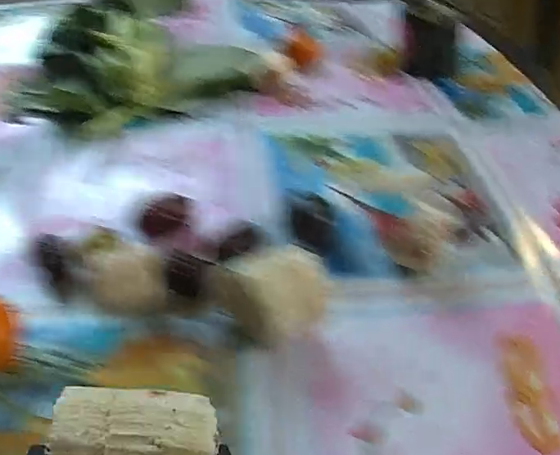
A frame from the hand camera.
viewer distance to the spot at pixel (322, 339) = 19.1 cm.
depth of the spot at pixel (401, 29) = 36.6 cm.
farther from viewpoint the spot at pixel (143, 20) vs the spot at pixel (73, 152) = The spot at pixel (143, 20).
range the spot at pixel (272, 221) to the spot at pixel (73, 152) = 13.9 cm.
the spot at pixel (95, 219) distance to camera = 24.3 cm.
